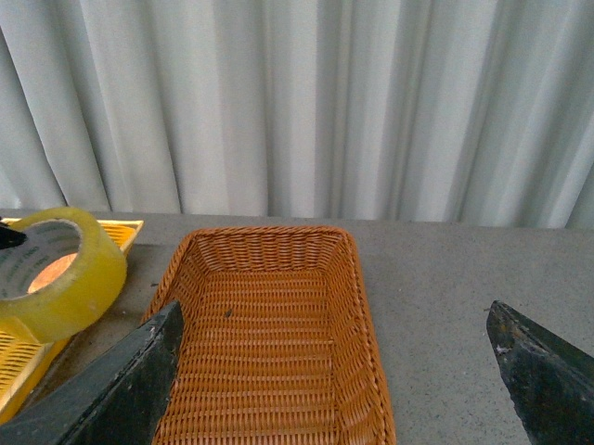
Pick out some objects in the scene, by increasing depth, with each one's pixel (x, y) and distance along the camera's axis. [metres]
- yellow tape roll: [49, 243], 0.387 m
- yellow basket: [22, 365], 0.412 m
- brown basket: [279, 345], 0.426 m
- white curtain: [467, 111], 0.597 m

